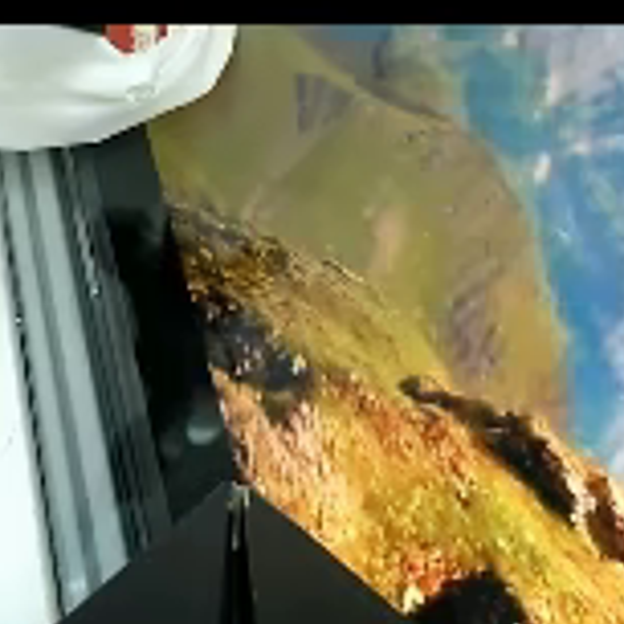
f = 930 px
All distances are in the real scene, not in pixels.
Point (434, 381) lies at a distance from point (540, 397) of about 59mm.
From the lens, point (246, 438) is about 534mm away.
In this image, the depth of point (14, 491) is roughly 527mm.
Checking point (336, 152) against point (540, 397), the farther from the camera turns out to be point (336, 152).
From point (14, 491) to point (169, 271) it is 176mm.
